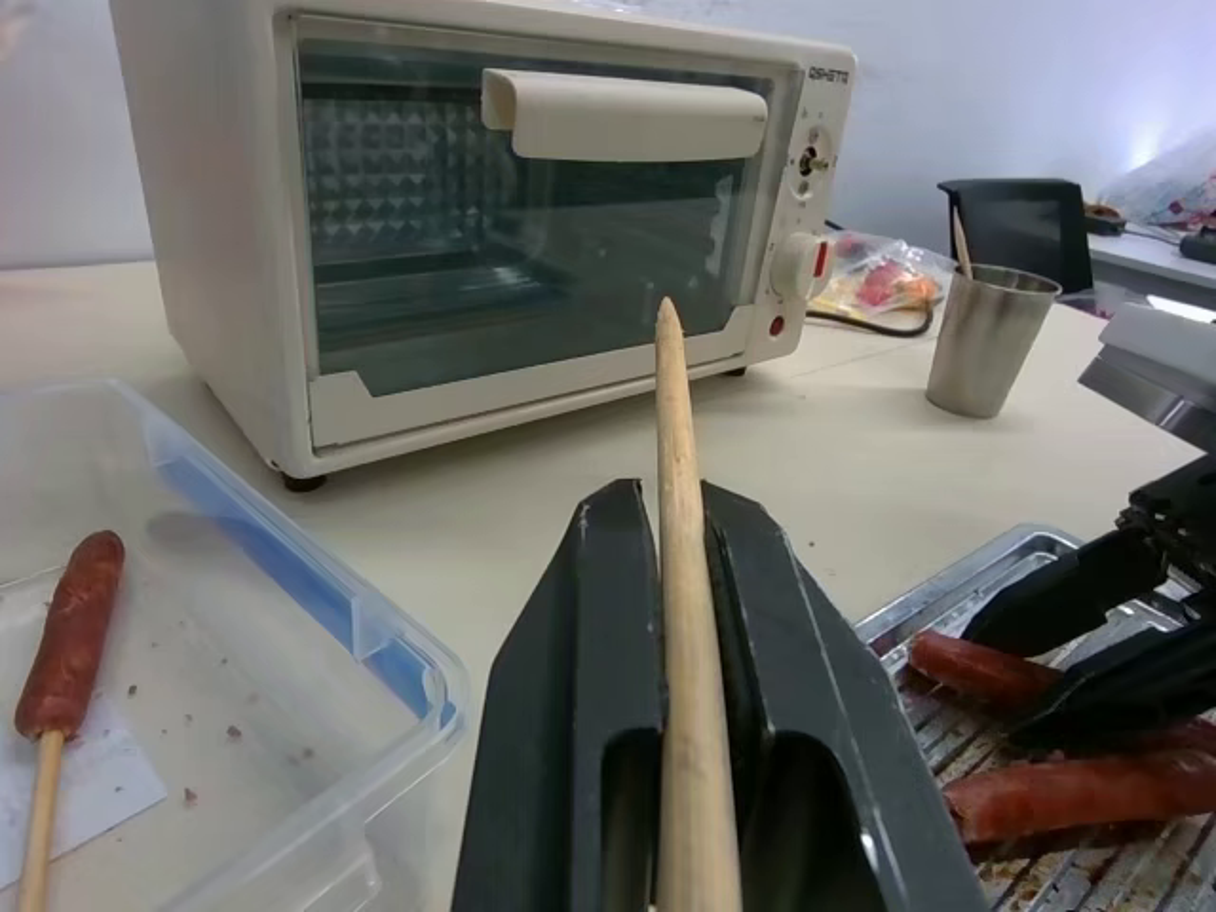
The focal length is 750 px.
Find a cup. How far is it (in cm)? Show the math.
Location: (998, 308)
Opposite edges: (944, 409), (1014, 269)
Size in the image = √((1014 − 944)² + (409 − 269)²) = 157 px
Real size ≈ 10.4 cm
Depth = focal length × real size / size in the image = 750 × 10.4 / 157 = 49.7 cm
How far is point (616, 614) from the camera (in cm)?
6.7
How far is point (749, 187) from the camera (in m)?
0.394
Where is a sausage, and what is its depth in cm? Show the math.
Location: (52, 703)
Opposite edges: (45, 626), (103, 645)
Size in the image = √((103 − 45)² + (645 − 626)²) = 61 px
Real size ≈ 1.8 cm
Depth = focal length × real size / size in the image = 750 × 1.8 / 61 = 22.1 cm
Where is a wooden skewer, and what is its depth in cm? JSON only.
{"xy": [698, 844], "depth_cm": 5.5}
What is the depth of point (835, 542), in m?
0.328
